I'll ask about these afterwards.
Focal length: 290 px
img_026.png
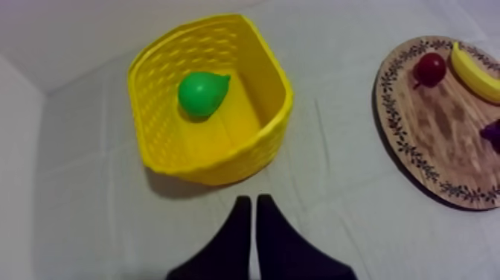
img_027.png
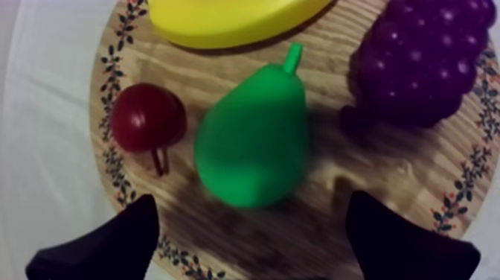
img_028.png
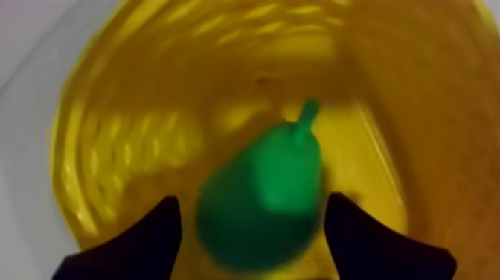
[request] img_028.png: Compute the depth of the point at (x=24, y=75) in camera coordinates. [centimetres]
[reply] ~29.4 cm
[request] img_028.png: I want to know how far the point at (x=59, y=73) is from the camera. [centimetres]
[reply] ~27.0 cm
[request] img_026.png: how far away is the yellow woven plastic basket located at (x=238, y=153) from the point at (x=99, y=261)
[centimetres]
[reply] ~30.5 cm
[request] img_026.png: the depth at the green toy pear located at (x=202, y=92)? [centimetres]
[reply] ~42.8 cm
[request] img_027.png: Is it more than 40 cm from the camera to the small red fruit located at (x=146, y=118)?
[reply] No
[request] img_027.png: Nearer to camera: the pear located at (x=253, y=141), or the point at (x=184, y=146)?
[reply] The pear located at (x=253, y=141)
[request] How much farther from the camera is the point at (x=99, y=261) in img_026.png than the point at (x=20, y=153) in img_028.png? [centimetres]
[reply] 7.6 cm
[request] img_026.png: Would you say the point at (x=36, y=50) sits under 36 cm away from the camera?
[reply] No
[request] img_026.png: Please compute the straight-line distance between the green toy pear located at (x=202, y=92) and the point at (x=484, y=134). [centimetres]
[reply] ~46.3 cm
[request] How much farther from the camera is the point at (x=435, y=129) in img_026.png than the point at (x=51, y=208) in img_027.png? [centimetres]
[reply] 8.3 cm
